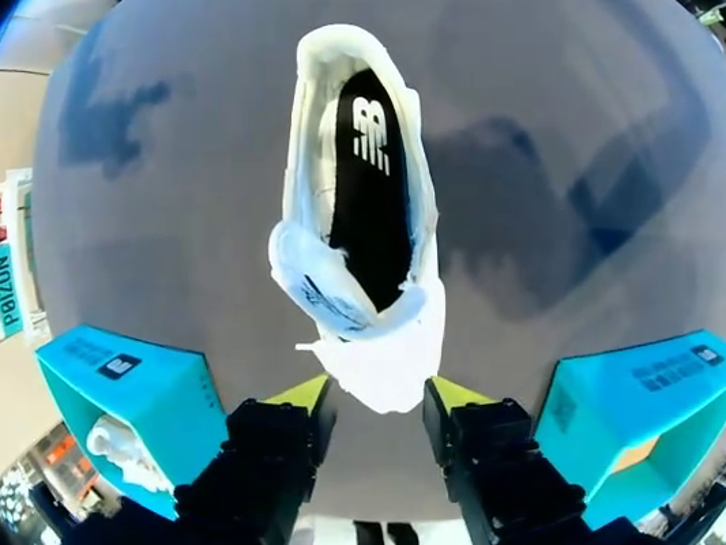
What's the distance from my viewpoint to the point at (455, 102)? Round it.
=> 0.21 m
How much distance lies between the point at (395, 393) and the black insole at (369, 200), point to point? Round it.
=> 0.15 m
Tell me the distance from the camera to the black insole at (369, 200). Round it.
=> 0.20 m
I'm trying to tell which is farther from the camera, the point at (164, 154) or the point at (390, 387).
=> the point at (164, 154)
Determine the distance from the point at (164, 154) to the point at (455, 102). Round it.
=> 0.31 m
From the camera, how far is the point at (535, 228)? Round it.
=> 0.23 m
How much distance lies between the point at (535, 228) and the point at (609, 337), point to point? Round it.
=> 0.17 m
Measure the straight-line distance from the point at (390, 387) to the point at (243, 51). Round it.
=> 0.35 m
